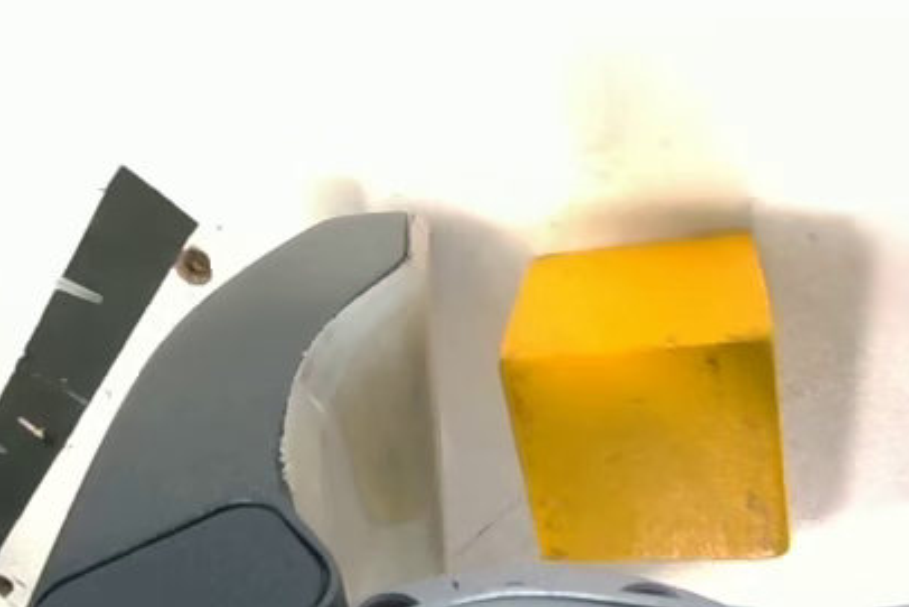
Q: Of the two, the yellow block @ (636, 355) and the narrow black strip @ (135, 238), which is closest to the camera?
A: the yellow block
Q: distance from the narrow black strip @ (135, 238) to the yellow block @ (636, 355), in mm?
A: 113 millimeters
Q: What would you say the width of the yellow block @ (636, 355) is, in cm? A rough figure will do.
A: 4 centimeters
